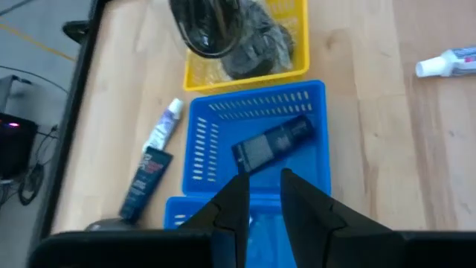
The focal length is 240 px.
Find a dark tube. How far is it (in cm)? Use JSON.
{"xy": [274, 143], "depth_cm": 26.9}
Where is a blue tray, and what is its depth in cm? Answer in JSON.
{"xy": [313, 160], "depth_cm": 26.6}
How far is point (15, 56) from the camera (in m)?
2.68
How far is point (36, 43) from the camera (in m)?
2.52
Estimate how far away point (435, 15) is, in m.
0.26
